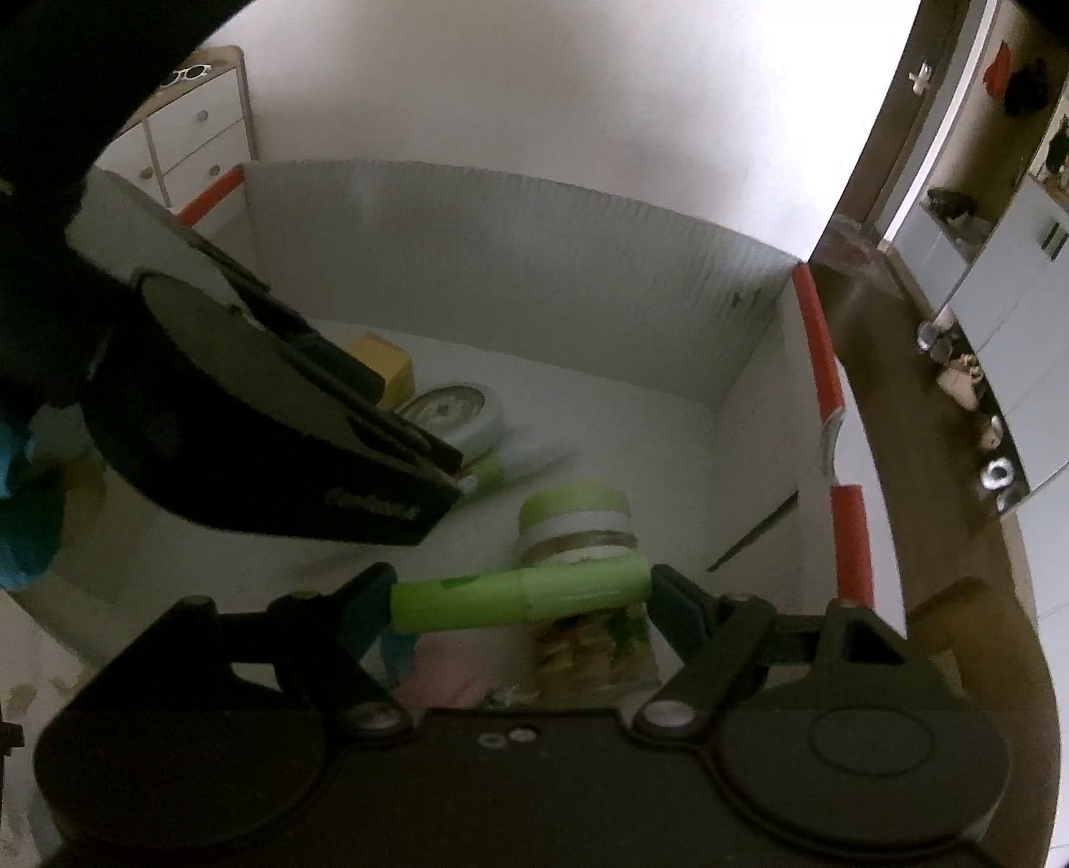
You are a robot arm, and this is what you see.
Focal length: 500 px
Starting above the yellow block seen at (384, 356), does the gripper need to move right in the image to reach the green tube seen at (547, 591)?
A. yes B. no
A.

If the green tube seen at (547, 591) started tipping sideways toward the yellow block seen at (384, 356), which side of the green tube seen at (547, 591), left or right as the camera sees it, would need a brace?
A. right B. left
B.

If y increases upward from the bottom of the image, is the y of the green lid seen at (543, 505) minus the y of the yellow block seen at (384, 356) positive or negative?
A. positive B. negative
B.

